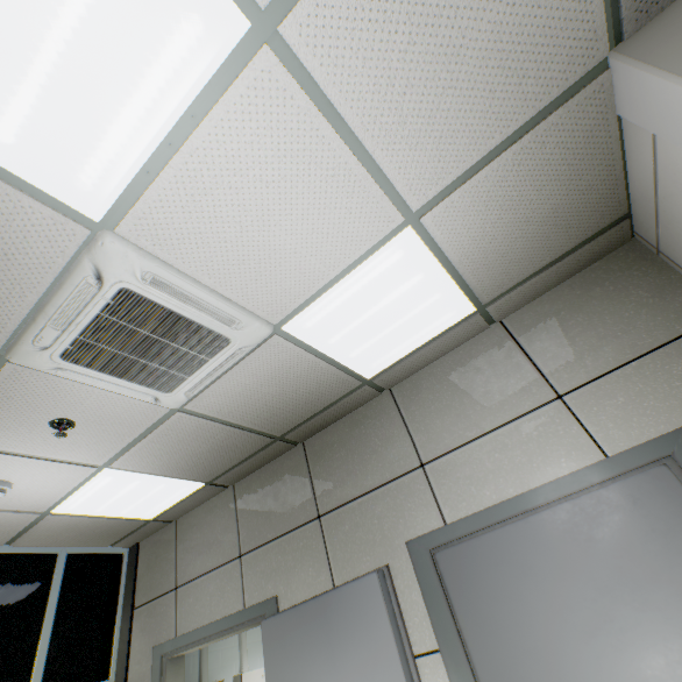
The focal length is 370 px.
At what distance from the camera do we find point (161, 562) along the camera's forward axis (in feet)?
13.3

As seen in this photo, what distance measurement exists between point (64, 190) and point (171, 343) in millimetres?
882

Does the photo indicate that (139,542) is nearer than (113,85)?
No

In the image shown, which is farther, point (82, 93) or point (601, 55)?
point (601, 55)

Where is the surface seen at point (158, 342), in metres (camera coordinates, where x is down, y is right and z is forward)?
(0.01, -1.00, 2.03)

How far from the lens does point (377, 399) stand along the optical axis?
10.3ft

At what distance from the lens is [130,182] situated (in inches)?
57.7

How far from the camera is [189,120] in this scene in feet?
4.46

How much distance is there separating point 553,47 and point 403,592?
2.96 meters

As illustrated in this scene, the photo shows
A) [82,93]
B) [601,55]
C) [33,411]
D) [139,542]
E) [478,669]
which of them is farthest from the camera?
[139,542]

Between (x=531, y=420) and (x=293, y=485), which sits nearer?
(x=531, y=420)

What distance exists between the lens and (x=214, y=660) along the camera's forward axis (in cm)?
440

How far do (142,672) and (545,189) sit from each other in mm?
5263

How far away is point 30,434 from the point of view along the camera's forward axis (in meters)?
2.44

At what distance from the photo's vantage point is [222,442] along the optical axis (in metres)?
3.12

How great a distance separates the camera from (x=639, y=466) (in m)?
1.94

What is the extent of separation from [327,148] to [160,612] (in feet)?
15.0

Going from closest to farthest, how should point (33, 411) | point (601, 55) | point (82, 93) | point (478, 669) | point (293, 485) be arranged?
point (82, 93)
point (601, 55)
point (478, 669)
point (33, 411)
point (293, 485)

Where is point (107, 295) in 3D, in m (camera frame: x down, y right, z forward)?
(-0.21, -1.09, 1.73)

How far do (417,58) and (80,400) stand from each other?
2.55m

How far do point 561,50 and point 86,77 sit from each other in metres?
1.72

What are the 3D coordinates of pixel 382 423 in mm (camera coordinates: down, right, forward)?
(671, 334, 3021)

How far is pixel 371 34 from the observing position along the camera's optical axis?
4.25 ft
